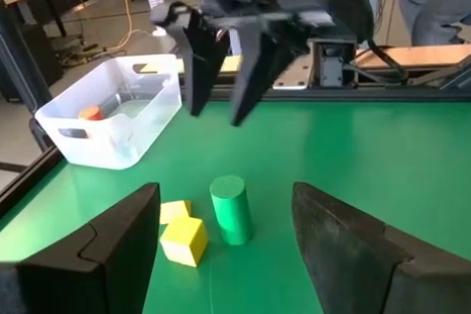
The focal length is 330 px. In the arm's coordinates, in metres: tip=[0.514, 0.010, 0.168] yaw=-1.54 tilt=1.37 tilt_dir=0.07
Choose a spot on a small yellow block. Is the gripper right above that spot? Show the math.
Small yellow block: at (185, 239)
Going straight down, the gripper lands: below the picture
Gap right in the picture ≈ -0.052 m
Gap up in the picture ≈ 0.108 m
Picture right, in the arm's axes = (cos(yaw), sin(yaw)) = (cos(-1.54), sin(-1.54)) = (0.031, -1.000)
Picture up, in the arm's axes = (-sin(yaw), cos(yaw)) = (1.000, 0.031)
Move = gap right × picture right + gap up × picture up = -0.052 × (0.031, -1.000) + 0.108 × (1.000, 0.031) = (0.106, 0.055) m
Goal = tip + move = (0.514, 0.010) + (0.106, 0.055) = (0.620, 0.065) m
Length of the move = √(0.106² + 0.055²) = 0.119 m
Lined up (within 0.02 m)? 0.119 ≥ 0.02, so no
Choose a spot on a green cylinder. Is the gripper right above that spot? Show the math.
Green cylinder: at (228, 190)
Going straight down, the gripper lands: below the picture
Gap right in the picture ≈ -0.008 m
Gap up in the picture ≈ 0.124 m
Picture right, in the arm's axes = (cos(yaw), sin(yaw)) = (cos(-1.54), sin(-1.54)) = (0.031, -1.000)
Picture up, in the arm's axes = (-sin(yaw), cos(yaw)) = (1.000, 0.031)
Move = gap right × picture right + gap up × picture up = -0.008 × (0.031, -1.000) + 0.124 × (1.000, 0.031) = (0.124, 0.012) m
Goal = tip + move = (0.514, 0.010) + (0.124, 0.012) = (0.638, 0.022) m
Length of the move = √(0.124² + 0.012²) = 0.125 m
Lined up (within 0.02 m)? 0.125 ≥ 0.02, so no
